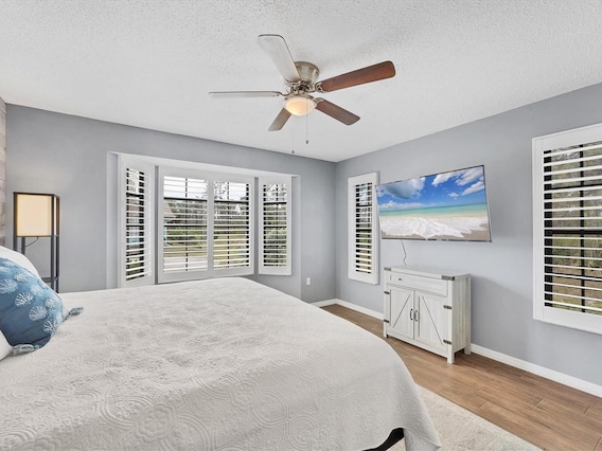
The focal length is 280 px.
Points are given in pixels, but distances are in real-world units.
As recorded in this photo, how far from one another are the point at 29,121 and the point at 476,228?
15.2 feet

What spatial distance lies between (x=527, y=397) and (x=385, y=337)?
1465 mm

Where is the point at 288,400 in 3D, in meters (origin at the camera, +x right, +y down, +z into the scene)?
(-0.05, 0.66, 1.07)

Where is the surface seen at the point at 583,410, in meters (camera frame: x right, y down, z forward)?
(2.15, 1.41, 2.27)

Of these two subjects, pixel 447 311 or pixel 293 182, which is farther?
pixel 293 182

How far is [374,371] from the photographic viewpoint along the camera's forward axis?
4.37 ft

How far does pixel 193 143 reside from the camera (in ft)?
12.0

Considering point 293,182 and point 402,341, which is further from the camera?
point 293,182

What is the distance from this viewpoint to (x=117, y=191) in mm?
3206

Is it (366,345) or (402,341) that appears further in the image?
(402,341)

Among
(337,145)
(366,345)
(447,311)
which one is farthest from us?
(337,145)

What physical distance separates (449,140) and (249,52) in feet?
8.80

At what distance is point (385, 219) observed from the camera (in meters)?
3.84

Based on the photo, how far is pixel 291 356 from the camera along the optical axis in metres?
1.22

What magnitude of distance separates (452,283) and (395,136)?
1.93 m

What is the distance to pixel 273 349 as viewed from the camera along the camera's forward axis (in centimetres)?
126

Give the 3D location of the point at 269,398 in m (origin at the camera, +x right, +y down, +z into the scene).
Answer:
(-0.12, 0.64, 1.04)

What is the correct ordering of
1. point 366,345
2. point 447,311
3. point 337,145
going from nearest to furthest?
point 366,345, point 447,311, point 337,145

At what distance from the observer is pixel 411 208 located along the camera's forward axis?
3.49 m

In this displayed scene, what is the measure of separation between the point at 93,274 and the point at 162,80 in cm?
222

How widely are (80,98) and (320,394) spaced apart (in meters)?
3.16

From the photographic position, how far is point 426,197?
10.9 feet

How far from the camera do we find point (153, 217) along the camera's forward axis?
3687mm
